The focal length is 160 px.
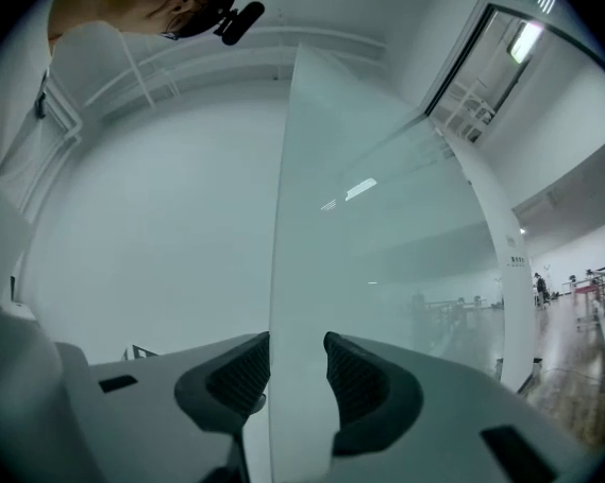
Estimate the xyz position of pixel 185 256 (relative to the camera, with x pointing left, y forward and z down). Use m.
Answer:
(0.559, 0.664, 0.063)

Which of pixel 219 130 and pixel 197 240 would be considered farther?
pixel 219 130

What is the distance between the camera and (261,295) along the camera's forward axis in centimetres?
65.3

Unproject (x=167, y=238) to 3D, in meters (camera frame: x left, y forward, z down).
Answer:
(0.692, 0.681, -0.028)

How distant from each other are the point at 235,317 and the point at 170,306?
0.321m

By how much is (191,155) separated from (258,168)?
1.726 feet

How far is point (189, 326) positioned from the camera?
22.21 inches

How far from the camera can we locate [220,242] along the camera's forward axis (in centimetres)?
70.3

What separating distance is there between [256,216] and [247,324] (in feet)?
1.650

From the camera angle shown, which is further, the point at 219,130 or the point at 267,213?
the point at 219,130

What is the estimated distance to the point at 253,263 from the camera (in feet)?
2.236

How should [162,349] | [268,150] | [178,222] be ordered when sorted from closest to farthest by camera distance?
1. [162,349]
2. [178,222]
3. [268,150]

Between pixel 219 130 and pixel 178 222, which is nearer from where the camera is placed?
pixel 178 222

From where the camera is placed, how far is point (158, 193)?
777 mm

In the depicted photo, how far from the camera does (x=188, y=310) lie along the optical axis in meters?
0.584

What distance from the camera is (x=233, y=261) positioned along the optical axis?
67.6 cm

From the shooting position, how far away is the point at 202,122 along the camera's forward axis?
3.492 ft

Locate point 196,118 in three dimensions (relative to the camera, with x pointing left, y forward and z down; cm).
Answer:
(93.1, 108.8, -111.7)

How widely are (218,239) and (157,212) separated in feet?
1.497

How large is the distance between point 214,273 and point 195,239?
20.9 cm

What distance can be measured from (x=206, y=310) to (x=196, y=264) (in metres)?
0.215

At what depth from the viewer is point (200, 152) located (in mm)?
921

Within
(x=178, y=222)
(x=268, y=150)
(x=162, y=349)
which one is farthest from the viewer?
(x=268, y=150)
